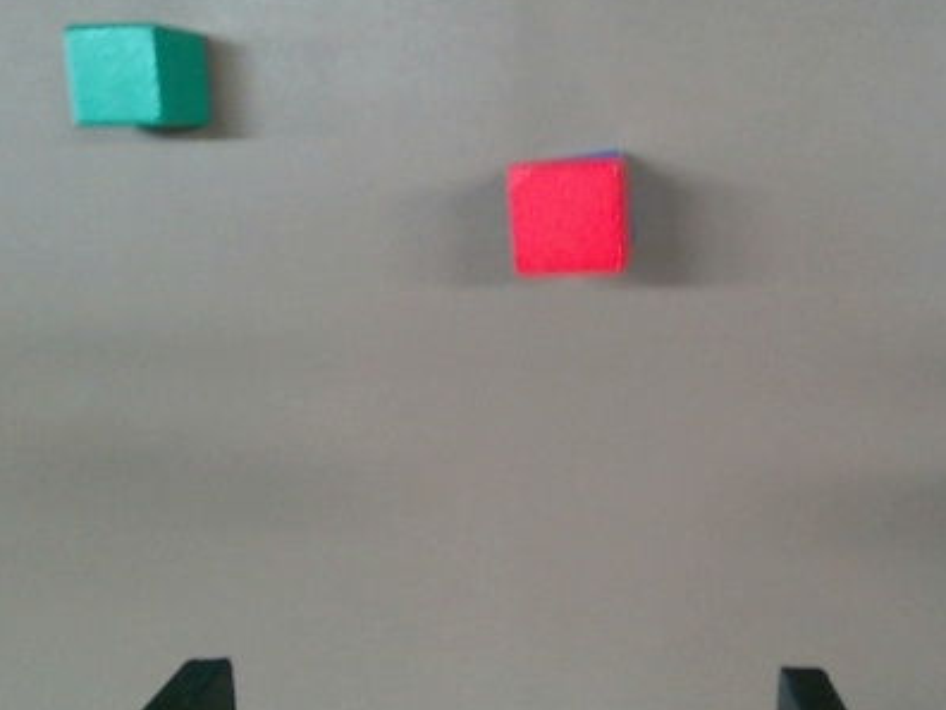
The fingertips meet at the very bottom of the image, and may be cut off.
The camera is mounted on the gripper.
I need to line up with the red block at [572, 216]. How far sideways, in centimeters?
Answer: Right 1 centimeter
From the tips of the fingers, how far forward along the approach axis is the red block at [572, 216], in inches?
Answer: 10 inches
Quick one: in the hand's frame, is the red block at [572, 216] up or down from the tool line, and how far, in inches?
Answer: Up 4 inches
